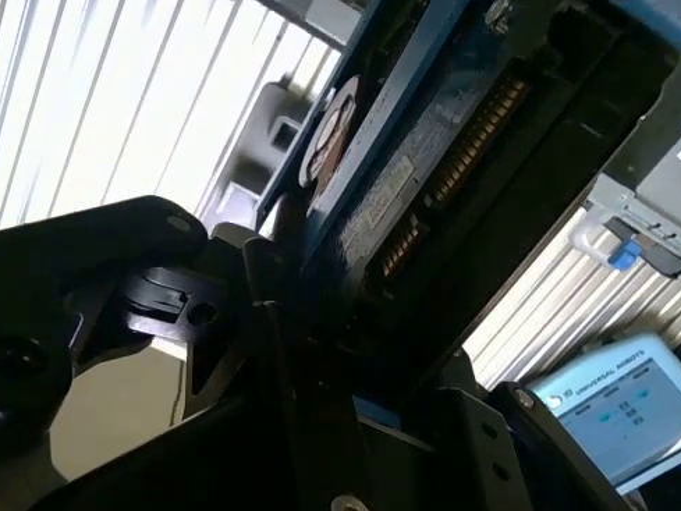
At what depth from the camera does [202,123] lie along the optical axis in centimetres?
47.4

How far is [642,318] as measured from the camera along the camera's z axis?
589 millimetres

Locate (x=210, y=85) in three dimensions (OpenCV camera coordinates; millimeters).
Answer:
(-108, -141, 460)

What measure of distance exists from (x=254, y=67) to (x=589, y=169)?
0.404 m

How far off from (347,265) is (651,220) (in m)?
0.301

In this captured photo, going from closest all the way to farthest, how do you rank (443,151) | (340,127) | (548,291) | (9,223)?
(443,151), (340,127), (9,223), (548,291)

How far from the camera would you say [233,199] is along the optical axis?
1.605 feet

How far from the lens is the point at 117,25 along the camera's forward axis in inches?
17.08

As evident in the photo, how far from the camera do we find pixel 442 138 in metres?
0.104

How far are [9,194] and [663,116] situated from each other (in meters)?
0.531

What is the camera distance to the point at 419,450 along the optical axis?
0.097 metres

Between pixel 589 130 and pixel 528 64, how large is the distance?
0.048 ft

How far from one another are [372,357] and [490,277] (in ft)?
0.092

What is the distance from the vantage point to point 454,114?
103mm

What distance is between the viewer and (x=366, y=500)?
7.0cm

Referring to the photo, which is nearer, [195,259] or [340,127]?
[195,259]

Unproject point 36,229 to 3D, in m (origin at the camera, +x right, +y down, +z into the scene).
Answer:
(-0.049, -0.004, 0.087)

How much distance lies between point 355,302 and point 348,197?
31 mm

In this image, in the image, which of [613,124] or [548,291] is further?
[548,291]

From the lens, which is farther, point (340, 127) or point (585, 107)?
point (340, 127)

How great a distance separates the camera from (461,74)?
10.6 cm

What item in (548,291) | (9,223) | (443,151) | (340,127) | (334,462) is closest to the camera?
(334,462)

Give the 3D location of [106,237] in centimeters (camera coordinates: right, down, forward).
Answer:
(-4.1, -0.3, 9.4)
